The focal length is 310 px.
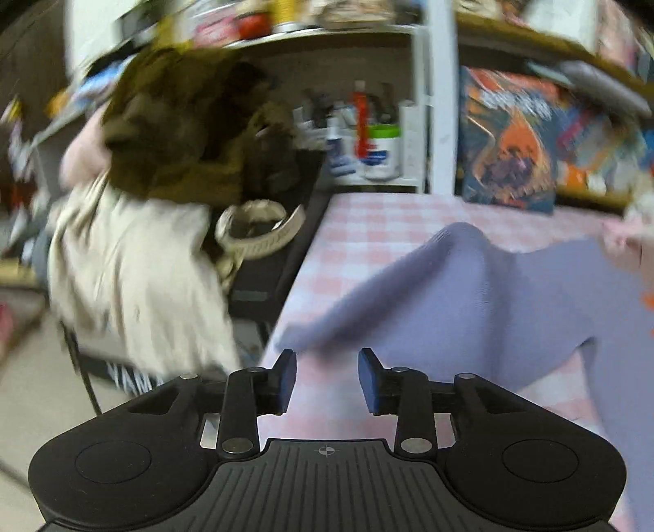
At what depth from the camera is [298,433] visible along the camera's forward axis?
0.174 metres

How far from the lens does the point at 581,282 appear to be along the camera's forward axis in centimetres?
24.8

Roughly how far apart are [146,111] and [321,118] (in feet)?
1.443

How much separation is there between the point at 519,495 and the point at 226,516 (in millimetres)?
53

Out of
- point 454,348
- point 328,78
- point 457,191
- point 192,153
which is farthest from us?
point 328,78

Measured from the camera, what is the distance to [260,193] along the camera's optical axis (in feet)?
1.210

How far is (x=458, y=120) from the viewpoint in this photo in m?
0.402

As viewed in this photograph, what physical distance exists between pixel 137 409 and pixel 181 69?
1.172 feet

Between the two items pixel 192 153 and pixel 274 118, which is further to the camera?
pixel 274 118

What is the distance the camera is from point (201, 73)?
27.1 centimetres

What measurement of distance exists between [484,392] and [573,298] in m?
0.249

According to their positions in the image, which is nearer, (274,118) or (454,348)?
(454,348)

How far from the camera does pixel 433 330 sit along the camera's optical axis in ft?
0.608

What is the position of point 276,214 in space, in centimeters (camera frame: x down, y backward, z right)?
(-7.5, -32.8, -5.7)

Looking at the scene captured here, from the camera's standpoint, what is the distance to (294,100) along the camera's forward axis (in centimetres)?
60.2

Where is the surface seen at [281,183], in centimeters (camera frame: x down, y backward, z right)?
(-12.9, -38.2, -6.1)

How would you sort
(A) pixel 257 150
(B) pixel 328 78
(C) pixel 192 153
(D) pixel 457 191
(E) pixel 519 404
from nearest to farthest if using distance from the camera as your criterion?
(E) pixel 519 404, (C) pixel 192 153, (A) pixel 257 150, (D) pixel 457 191, (B) pixel 328 78

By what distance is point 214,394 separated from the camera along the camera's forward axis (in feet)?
0.287

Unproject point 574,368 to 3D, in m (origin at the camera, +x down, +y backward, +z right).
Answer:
(0.070, -0.180, 0.199)

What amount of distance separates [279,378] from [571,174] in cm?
64.0

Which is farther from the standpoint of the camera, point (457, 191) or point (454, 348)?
point (457, 191)

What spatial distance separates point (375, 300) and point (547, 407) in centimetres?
15.0

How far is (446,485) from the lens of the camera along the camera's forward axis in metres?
0.046
